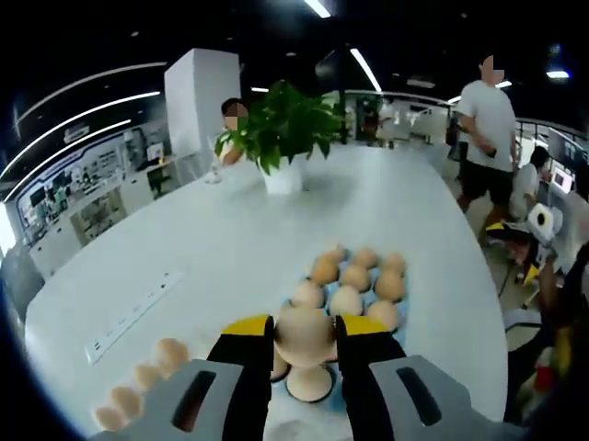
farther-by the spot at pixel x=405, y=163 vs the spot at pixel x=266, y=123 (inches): 21
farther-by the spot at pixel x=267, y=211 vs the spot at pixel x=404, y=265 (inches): 11
